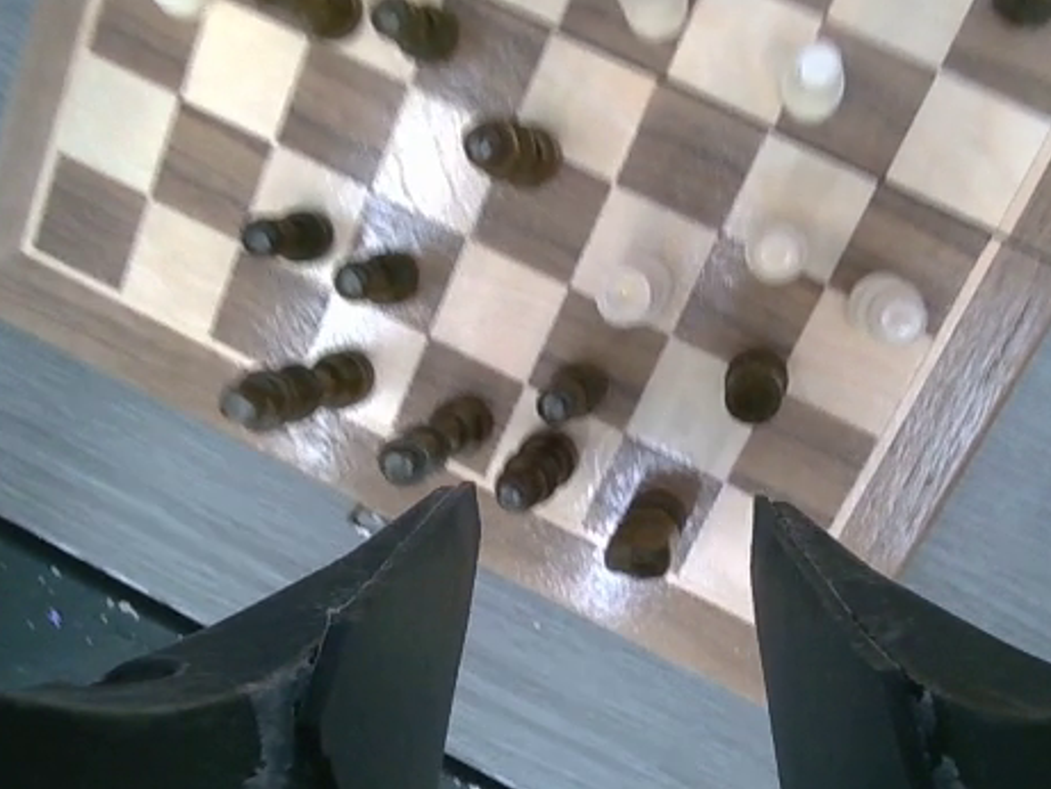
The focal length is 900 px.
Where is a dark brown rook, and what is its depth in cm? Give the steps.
Pixel: (646, 539)
Edge pixels: (621, 522), (676, 550)
Apparent size = sqrt((676 - 621)^2 + (550 - 522)^2) = 62 px
Actual size ≈ 1.5 cm
Depth = focal length * actual size / apparent size = 900 * 1.5 / 62 = 21.8 cm
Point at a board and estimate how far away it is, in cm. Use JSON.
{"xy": [970, 169], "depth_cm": 21.8}
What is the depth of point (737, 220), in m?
0.23
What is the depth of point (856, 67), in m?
0.22
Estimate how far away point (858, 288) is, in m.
0.22
